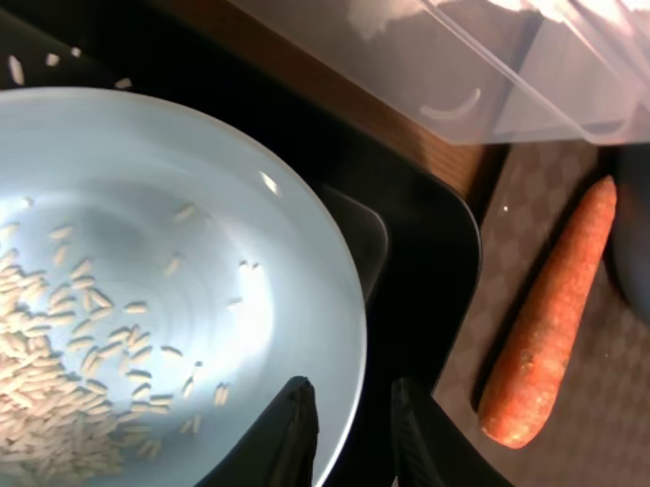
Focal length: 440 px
End to end, the orange carrot spans about 134 mm.
In camera coordinates, the orange carrot has a depth of 183 mm.
